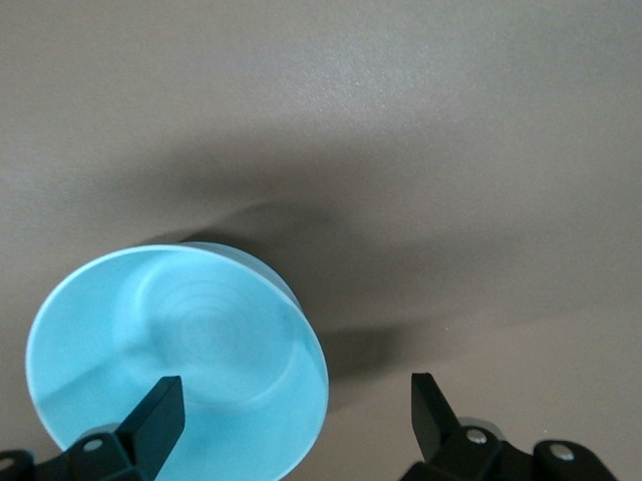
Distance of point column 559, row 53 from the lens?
~16.3 centimeters

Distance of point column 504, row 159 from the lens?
~17.5 centimeters

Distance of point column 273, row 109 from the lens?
~17.0 centimeters

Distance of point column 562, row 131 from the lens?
~17.2 centimeters

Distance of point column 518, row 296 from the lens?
~19.3 centimeters

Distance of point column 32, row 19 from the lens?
~16.1 centimeters

